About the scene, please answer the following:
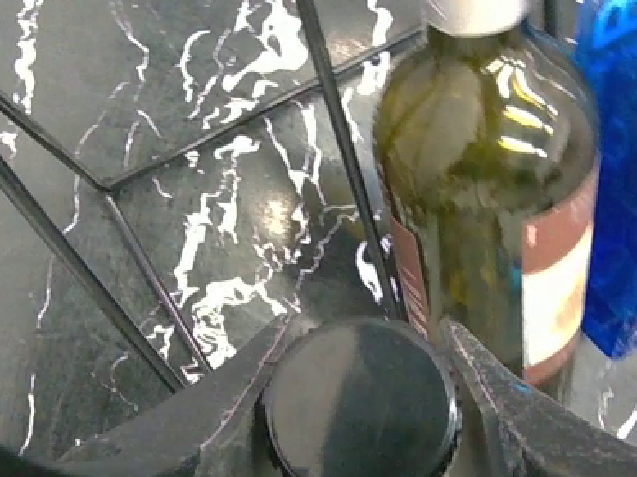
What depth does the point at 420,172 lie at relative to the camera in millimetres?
194

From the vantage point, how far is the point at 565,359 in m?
0.261

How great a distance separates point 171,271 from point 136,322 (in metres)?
0.031

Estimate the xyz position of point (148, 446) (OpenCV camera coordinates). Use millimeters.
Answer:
(-19, 24, 74)

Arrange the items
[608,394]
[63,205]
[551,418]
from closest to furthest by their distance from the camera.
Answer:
[551,418] → [63,205] → [608,394]

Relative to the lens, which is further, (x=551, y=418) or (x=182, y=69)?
(x=182, y=69)

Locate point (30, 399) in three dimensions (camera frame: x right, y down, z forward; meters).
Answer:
(-0.140, 0.079, 0.323)

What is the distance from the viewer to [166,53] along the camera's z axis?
34.8 cm

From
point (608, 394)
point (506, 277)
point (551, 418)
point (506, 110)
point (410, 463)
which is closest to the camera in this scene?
point (551, 418)

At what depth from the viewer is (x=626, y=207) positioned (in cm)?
25.1

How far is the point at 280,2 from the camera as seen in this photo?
0.359m

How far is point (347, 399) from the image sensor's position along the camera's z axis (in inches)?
4.53

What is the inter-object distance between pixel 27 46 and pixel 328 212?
174 mm

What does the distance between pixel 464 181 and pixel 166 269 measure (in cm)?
19.6

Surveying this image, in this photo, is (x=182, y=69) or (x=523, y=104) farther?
(x=182, y=69)

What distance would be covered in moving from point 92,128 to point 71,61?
3.6 centimetres

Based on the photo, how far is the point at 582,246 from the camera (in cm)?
21.0

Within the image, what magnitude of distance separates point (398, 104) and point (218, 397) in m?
0.127

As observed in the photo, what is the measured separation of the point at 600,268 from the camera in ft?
0.945

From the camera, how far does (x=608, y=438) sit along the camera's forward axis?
74 mm

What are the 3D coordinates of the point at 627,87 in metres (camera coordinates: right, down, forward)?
(0.108, -0.053, 0.216)

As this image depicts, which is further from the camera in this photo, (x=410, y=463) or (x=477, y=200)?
(x=477, y=200)

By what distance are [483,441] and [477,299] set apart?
137 millimetres
